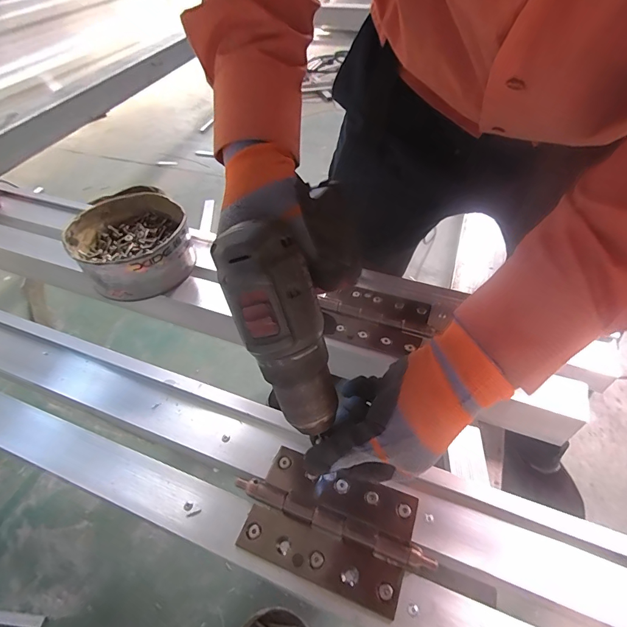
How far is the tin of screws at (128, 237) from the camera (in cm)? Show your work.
Opposite edges: (62, 244), (192, 244)
Physical size ≈ 19.5 cm
Size in the image = 192 - 62 = 130 px
Focal length ≈ 380 px
Distance = focal length × physical size / size in the image = 380 × 19.5 / 130 = 57.0 cm
